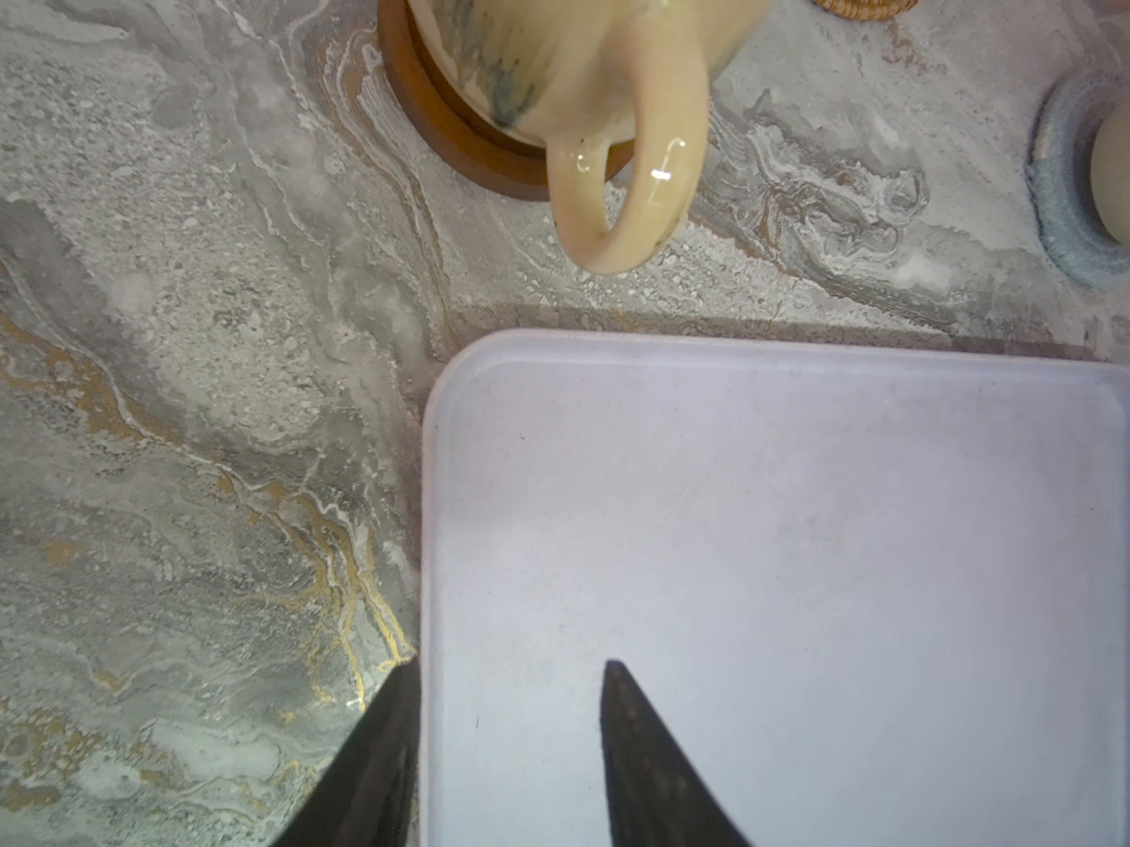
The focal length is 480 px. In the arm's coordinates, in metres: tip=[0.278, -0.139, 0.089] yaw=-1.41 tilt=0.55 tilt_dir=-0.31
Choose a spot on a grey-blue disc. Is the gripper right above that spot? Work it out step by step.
Grey-blue disc: pixel (1064, 212)
Spot straight below the gripper: (455, 574)
Gap right in the image ≈ 0.311 m
Gap up in the image ≈ 0.148 m
Image right, in the arm's axes = (cos(yaw), sin(yaw)) = (cos(-1.41), sin(-1.41)) = (0.160, -0.987)
Image up, in the arm's axes = (-sin(yaw), cos(yaw)) = (0.987, 0.160)
Move = gap right × image right + gap up × image up = 0.311 × (0.160, -0.987) + 0.148 × (0.987, 0.160) = (0.196, -0.283) m
New position = tip + move = (0.278, -0.139) + (0.196, -0.283) = (0.474, -0.422) m
Distance to move = √(0.196² + (-0.283)²) = 0.344 m
Lined up (within 0.02 m)? 0.344 ≥ 0.02, so no
